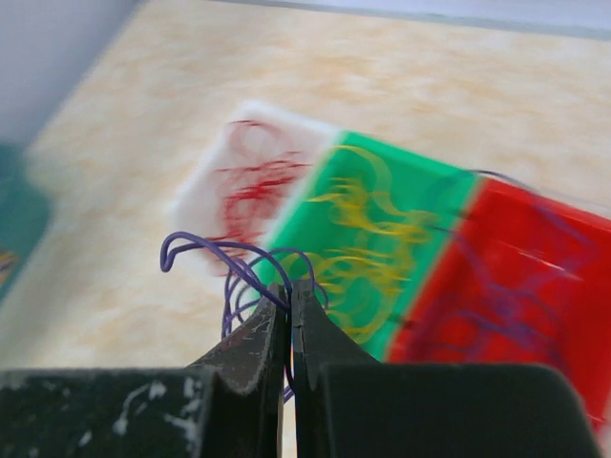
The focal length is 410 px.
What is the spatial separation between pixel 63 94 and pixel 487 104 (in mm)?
680

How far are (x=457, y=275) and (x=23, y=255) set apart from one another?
522mm

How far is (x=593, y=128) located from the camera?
0.37m

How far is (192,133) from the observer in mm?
538

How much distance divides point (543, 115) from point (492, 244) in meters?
0.15

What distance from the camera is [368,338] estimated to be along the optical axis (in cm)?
34.1

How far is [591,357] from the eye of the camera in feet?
0.86

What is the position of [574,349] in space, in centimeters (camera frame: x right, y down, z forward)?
(19.5, 8.8, 29.6)

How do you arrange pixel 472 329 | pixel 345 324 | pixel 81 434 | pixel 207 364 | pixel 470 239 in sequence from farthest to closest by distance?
1. pixel 345 324
2. pixel 472 329
3. pixel 470 239
4. pixel 207 364
5. pixel 81 434

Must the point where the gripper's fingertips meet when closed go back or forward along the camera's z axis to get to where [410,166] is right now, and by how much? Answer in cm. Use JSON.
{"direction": "forward", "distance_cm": 17.7}

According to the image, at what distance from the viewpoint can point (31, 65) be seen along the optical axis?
2.146ft

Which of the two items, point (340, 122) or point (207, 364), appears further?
point (340, 122)

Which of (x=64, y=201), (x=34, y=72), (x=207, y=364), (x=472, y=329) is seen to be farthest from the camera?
(x=34, y=72)

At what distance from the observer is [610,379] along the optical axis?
0.748ft

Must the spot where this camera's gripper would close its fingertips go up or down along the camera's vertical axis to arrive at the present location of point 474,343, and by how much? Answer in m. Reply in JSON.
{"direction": "down", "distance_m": 0.070}

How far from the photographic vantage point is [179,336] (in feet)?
1.37

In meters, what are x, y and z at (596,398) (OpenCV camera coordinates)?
(0.163, 0.095, 0.229)

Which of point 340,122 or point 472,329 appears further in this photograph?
point 340,122

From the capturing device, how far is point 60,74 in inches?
27.28

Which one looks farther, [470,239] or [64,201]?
[64,201]

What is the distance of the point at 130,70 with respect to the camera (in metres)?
0.65

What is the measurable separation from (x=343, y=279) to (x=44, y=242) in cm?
41.8

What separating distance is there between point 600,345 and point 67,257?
0.55m

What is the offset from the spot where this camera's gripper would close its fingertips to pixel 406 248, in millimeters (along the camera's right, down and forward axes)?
(86, -6, 188)

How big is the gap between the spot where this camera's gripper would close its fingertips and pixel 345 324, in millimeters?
219

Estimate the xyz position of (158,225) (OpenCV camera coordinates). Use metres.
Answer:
(-0.175, -0.004, 0.490)

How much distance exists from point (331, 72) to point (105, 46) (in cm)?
47.9
